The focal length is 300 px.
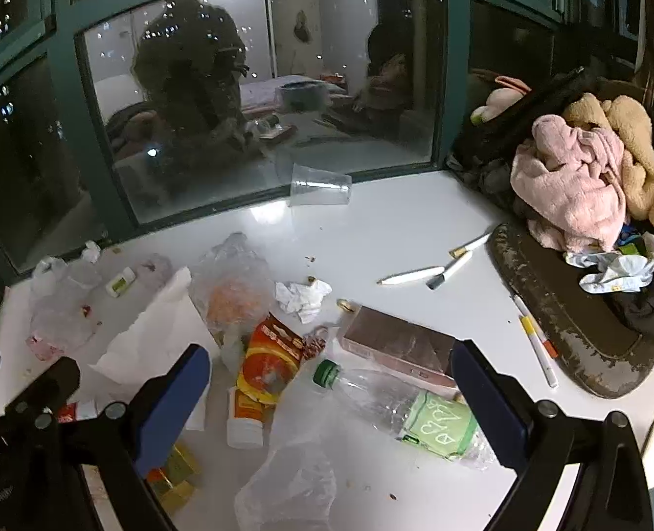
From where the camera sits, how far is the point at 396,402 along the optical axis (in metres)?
0.321

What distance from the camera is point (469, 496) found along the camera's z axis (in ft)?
0.735

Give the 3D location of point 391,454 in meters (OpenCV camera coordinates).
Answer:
(0.070, 0.208, 0.276)

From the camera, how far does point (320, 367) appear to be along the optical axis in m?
0.320

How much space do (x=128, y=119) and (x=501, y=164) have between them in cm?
77.6

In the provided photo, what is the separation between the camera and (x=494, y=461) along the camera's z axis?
0.815 feet

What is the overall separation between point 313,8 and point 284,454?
70.6cm

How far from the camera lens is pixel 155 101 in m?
0.440

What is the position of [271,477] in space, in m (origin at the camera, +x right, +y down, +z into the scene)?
(-0.060, 0.229, 0.260)

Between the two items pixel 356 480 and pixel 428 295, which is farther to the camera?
pixel 428 295

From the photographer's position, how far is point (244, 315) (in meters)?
0.337

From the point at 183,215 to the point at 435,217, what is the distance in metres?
0.550

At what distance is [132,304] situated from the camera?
0.448 metres

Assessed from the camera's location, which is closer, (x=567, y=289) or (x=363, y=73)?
(x=567, y=289)

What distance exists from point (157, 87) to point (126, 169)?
18.6 centimetres

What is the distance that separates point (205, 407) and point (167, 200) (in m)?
0.472

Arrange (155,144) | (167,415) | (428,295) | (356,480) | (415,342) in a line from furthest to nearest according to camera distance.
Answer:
(155,144)
(428,295)
(415,342)
(356,480)
(167,415)

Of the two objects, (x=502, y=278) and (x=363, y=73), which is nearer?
(x=502, y=278)

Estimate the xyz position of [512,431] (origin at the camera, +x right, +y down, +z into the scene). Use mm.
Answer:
(50, 45, 60)

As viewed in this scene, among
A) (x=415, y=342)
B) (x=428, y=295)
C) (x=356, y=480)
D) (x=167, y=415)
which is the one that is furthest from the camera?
(x=428, y=295)

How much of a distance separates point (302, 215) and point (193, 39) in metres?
0.423

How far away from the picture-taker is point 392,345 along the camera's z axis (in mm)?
348

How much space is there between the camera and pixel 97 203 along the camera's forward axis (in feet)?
1.661
